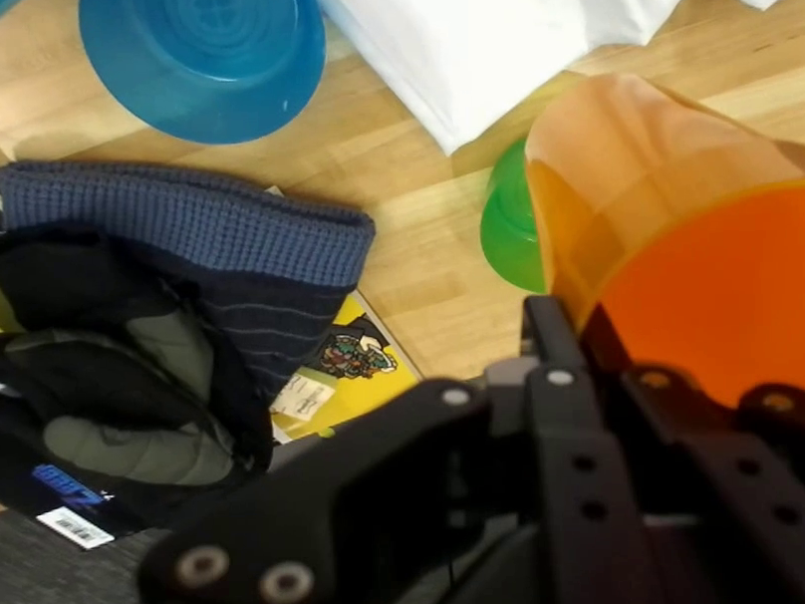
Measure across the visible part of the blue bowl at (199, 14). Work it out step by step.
Physical span ≈ 11.9 cm
Edges: (81, 29), (324, 29)
Apparent span = 324 - 81 = 243 px
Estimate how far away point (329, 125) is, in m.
0.45
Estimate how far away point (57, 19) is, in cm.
39.6
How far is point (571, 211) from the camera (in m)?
0.18
